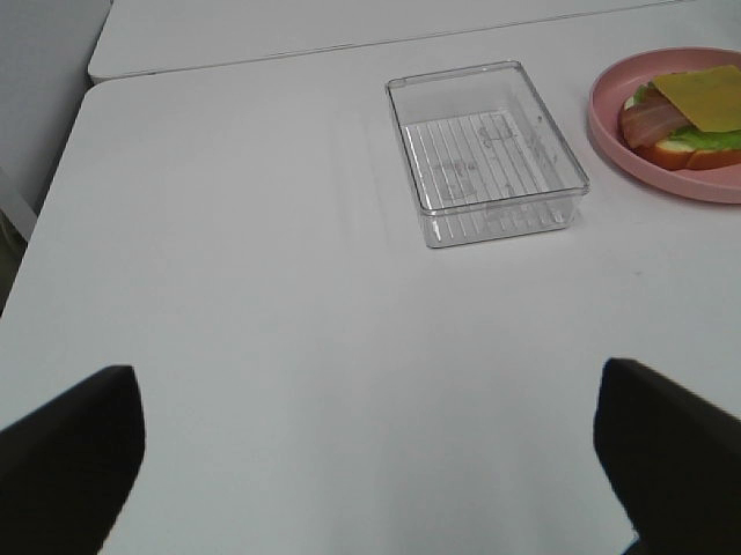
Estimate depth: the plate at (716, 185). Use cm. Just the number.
46.3

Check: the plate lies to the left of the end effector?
No.

